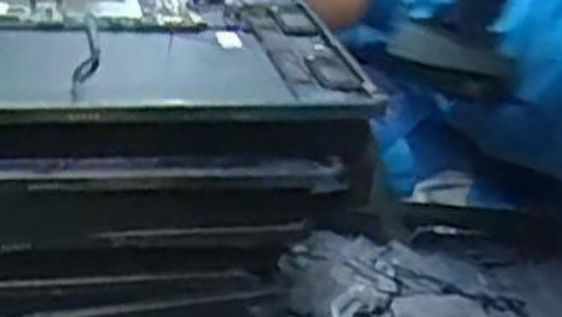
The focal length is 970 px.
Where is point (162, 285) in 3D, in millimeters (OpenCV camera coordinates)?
(-52, 56, 422)

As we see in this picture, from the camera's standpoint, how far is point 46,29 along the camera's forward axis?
1.510 ft

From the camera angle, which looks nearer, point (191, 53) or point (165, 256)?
point (165, 256)

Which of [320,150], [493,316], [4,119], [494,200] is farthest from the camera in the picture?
[494,200]

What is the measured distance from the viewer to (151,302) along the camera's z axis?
42.7cm

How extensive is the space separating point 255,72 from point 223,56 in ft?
0.072

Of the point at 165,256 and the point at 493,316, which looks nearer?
the point at 165,256

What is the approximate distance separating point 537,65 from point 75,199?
291 mm

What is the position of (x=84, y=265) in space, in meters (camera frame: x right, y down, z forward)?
(-0.083, 0.045, 0.405)

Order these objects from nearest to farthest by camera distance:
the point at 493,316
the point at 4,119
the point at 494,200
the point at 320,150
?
the point at 4,119
the point at 320,150
the point at 493,316
the point at 494,200

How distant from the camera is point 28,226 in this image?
38.7cm

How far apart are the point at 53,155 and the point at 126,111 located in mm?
33

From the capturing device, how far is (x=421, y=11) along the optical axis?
58.5 centimetres

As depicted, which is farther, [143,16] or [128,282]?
[143,16]

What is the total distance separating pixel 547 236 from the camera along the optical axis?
0.690 meters

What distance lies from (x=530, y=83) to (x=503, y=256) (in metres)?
0.137

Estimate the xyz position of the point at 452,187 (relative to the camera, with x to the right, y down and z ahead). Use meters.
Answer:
(0.152, 0.026, 0.863)

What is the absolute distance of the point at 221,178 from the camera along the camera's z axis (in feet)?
1.291

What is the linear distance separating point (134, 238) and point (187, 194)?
0.030m

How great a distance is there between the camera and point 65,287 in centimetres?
41.4

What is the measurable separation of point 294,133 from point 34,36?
14.0 cm

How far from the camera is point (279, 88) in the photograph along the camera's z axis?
0.423 meters

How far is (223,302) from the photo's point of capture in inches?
17.48
